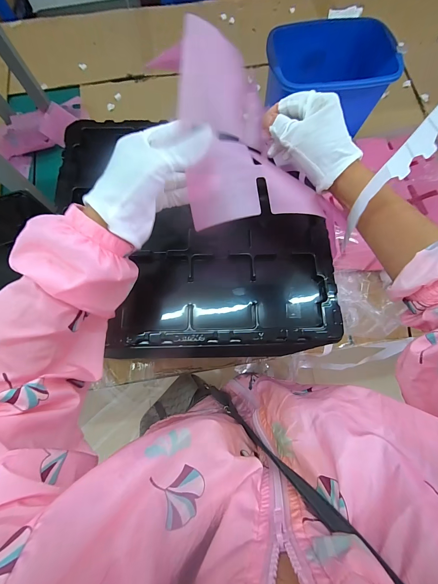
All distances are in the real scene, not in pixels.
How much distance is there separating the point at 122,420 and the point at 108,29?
4.824 ft

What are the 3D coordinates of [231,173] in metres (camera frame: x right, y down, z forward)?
(0.012, -0.117, 0.261)

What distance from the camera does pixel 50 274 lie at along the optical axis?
20.9cm

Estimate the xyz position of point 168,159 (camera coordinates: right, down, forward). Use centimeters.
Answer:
(-4.2, -11.0, 21.9)

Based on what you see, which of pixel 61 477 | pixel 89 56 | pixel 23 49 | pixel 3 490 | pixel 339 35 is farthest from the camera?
pixel 23 49

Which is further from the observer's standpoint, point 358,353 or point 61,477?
point 358,353

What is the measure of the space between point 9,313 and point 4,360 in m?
0.037

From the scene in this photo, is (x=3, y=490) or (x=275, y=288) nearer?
(x=3, y=490)

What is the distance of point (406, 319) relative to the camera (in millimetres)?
288

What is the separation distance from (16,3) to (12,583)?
2941mm

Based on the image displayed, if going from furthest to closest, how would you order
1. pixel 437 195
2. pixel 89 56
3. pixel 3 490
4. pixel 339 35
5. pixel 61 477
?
pixel 89 56 → pixel 339 35 → pixel 437 195 → pixel 61 477 → pixel 3 490

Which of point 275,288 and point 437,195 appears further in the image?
point 437,195

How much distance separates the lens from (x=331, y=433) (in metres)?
0.214

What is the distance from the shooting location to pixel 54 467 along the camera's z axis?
19.9cm

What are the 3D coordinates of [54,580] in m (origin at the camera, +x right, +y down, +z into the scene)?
(-0.083, 0.145, 0.133)

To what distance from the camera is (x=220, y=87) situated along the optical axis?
26.9 centimetres

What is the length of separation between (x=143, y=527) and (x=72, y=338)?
161 millimetres

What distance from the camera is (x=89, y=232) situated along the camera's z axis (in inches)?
8.49

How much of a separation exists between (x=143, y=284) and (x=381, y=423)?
0.336 meters

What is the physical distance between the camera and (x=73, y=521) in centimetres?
14.9

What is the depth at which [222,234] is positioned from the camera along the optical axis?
0.432 metres

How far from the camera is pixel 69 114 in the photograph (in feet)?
2.411

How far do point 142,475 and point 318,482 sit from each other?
13.0 cm
